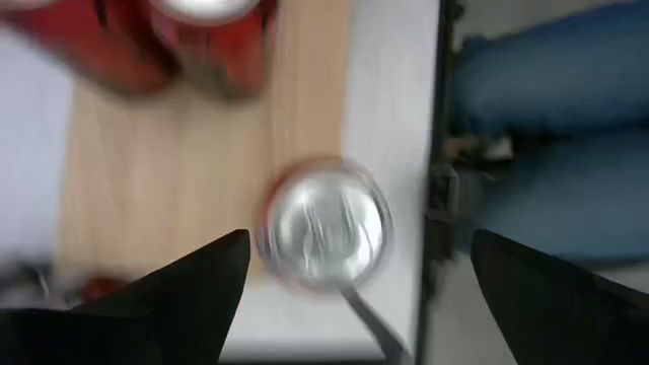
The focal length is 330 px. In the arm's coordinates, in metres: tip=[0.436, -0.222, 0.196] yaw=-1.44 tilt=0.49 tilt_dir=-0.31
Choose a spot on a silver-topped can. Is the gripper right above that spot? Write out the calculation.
Silver-topped can: pixel (327, 227)
Where the gripper would land: (299, 228)
Gap right in the image ~ 0.020 m
Gap up in the image ~ 0.001 m
Image right, in the arm's axes = (cos(yaw), sin(yaw)) = (cos(-1.44), sin(-1.44)) = (0.130, -0.991)
Image up, in the arm's axes = (-sin(yaw), cos(yaw)) = (0.991, 0.130)
Move = gap right * image right + gap up * image up = 0.020 * (0.130, -0.991) + 0.001 * (0.991, 0.130) = (0.004, -0.020) m
Target = tip + move = (0.436, -0.222) + (0.004, -0.020) = (0.440, -0.242) m
Distance to move = sqrt(0.004**2 + (-0.020)**2) = 0.02040 m
Lined up (within 0.02 m)? 0.02040 >= 0.02, so no
